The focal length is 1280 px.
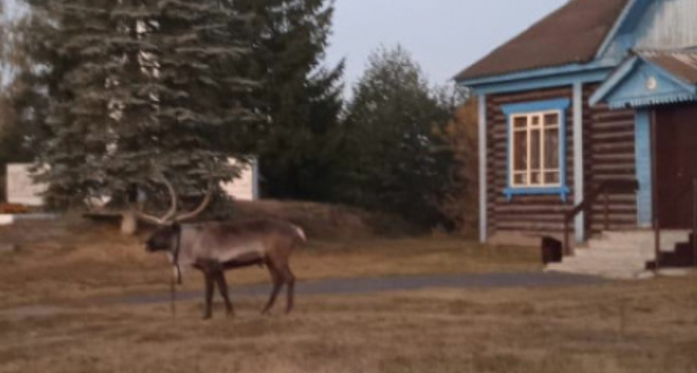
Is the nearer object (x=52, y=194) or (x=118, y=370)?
(x=118, y=370)

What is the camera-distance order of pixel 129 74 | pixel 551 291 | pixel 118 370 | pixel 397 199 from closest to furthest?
1. pixel 118 370
2. pixel 551 291
3. pixel 129 74
4. pixel 397 199

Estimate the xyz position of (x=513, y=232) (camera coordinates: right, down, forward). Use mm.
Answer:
(3741, 1036, 29081)

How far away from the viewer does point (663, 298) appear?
1666 cm

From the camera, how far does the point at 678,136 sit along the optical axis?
945 inches

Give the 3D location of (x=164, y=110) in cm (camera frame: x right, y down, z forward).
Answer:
(-390, -160, 2699)

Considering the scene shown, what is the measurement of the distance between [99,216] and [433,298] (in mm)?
13320

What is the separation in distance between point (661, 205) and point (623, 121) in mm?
2435

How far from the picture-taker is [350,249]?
30.1 meters

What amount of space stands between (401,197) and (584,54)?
56.9ft

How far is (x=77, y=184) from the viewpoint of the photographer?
27.2m

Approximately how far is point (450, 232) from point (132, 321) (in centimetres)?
2725

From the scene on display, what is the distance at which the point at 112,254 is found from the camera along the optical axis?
84.6ft

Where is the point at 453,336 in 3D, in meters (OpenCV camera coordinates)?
(1.03, 1.46, 12.49)

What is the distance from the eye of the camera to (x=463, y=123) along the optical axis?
1594 inches

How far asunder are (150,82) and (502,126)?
27.0ft

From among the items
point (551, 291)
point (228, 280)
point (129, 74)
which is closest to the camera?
point (551, 291)

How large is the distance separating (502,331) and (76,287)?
1106cm

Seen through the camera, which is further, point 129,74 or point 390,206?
point 390,206

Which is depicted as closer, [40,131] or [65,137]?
[65,137]

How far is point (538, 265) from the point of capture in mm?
24601

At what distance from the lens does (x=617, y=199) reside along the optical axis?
2627 centimetres

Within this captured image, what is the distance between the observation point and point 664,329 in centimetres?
1304
